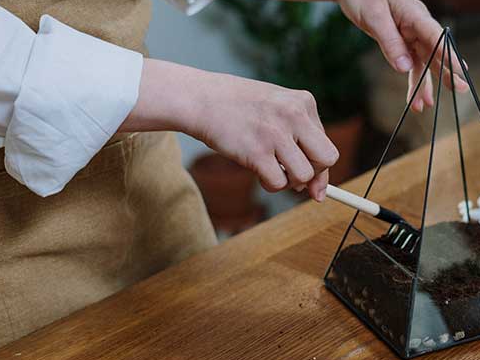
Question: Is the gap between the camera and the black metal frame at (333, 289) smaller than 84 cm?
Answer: No

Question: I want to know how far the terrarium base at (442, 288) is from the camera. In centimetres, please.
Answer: Depth: 99.0 cm.

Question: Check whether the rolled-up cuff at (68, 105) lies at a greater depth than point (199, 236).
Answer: No

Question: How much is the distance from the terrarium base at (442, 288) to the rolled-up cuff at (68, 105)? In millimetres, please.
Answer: roughly 304 mm

